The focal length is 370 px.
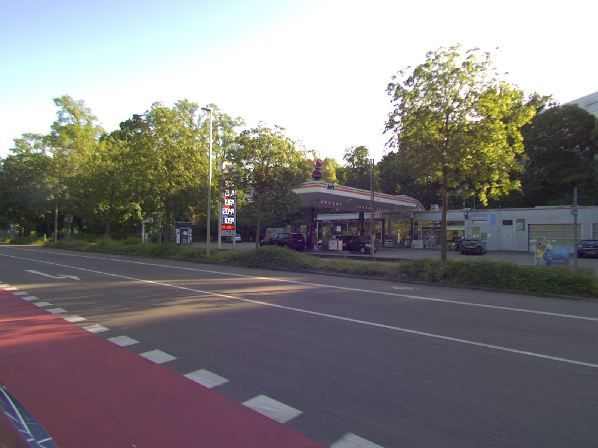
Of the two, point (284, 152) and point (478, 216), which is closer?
point (284, 152)

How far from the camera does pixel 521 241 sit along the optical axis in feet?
114

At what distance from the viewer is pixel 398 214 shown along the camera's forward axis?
43542 millimetres

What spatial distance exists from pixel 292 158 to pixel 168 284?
1044cm

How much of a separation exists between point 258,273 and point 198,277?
10.2 ft

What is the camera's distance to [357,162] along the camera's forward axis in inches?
2611

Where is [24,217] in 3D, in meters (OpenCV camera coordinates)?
(-36.51, -0.78, 50.77)

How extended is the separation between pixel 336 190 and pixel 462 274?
17945mm

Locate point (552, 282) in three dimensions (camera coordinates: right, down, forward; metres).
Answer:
(6.94, 1.57, 10.01)

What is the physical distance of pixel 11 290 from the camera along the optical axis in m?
9.97

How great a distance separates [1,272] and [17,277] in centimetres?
261

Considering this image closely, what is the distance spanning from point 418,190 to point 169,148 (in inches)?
1527

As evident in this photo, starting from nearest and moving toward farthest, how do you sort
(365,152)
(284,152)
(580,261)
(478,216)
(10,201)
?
(580,261) → (284,152) → (478,216) → (10,201) → (365,152)

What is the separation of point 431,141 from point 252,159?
970 cm

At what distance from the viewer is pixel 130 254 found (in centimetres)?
2759

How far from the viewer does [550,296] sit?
9.75 metres

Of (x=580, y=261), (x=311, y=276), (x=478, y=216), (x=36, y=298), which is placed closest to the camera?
(x=36, y=298)

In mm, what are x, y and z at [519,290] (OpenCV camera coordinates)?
(6212, 1828, 10336)

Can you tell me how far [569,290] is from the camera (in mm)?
9781

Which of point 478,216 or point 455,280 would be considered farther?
point 478,216

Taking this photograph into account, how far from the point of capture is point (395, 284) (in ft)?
39.4

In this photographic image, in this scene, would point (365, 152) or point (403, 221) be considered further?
point (365, 152)

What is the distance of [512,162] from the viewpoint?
11.6 meters
